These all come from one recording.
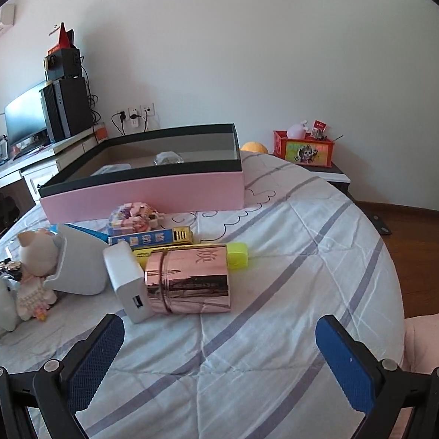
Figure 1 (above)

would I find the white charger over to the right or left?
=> Left
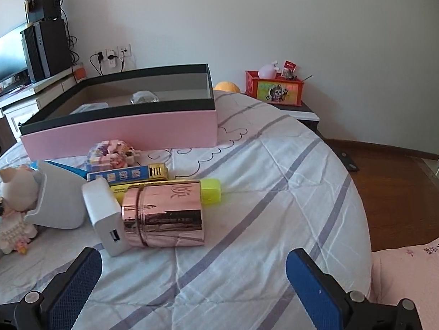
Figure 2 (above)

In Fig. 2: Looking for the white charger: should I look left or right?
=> Left
